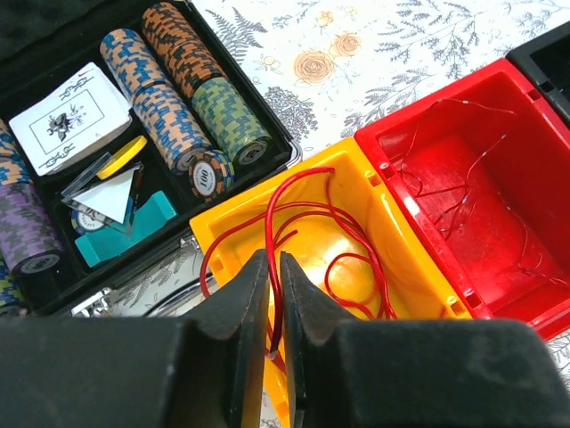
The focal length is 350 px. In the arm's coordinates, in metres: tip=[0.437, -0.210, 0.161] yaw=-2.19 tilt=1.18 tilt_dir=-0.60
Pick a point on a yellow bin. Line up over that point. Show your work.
Yellow bin: at (420, 292)
Going straight down, the gripper lands at: (285, 290)
Error right in the image: about 0.086 m
Error up in the image: about -0.007 m
Image right, in the arm's axes = (cos(yaw), sin(yaw)) = (cos(-2.19), sin(-2.19)) = (-0.580, -0.814)
Image up, in the arm's axes = (-sin(yaw), cos(yaw)) = (0.814, -0.580)
Move = error right * image right + error up * image up = 0.086 * (-0.580, -0.814) + (-0.007) * (0.814, -0.580) = (-0.056, -0.066) m
New position = tip + move = (0.437, -0.210) + (-0.056, -0.066) = (0.381, -0.276) m
Distance to move = sqrt((-0.056)^2 + (-0.066)^2) = 0.087 m
Already lined up (within 0.02 m)? 0.087 >= 0.02, so no
